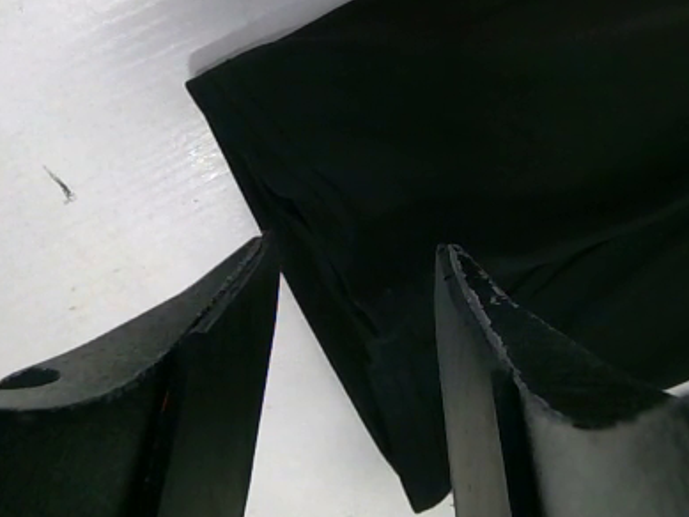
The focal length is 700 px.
Sideways, where's the black cloth near (666, 103) compared to the fingertips?
[A] left 102 millimetres
[B] right 102 millimetres
Answer: B
